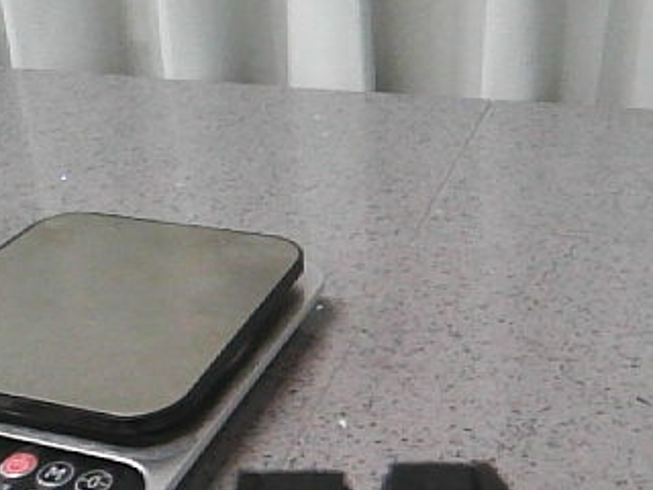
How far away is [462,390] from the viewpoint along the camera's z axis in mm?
405

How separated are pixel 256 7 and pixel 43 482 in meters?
0.54

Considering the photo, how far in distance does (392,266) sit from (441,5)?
1.002 feet

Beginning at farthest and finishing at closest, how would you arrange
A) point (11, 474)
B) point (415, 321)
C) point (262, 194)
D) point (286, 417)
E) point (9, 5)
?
point (9, 5) > point (262, 194) > point (415, 321) > point (286, 417) > point (11, 474)

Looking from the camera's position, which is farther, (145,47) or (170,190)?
(145,47)

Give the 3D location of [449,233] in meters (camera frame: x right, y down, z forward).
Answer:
(0.066, -0.006, 0.537)

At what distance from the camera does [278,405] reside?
400mm

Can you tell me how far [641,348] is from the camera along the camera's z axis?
0.43 metres

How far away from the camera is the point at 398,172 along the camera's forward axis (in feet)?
2.03

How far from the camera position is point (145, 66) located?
845 millimetres

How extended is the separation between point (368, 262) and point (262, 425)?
5.69 inches

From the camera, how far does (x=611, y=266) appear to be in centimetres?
49.6

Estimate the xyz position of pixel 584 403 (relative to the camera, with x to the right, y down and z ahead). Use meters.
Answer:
(0.102, 0.063, 0.395)

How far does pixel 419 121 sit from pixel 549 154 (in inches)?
4.11

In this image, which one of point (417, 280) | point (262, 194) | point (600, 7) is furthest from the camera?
point (600, 7)

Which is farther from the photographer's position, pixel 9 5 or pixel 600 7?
pixel 9 5

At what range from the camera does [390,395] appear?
0.40m

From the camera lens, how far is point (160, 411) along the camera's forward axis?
0.34 m

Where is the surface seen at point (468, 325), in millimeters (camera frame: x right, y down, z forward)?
(64, 36, 451)

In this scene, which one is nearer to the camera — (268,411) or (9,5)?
(268,411)

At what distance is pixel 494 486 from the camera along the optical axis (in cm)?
10.9

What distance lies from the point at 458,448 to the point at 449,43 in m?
0.44

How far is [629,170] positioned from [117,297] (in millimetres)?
339
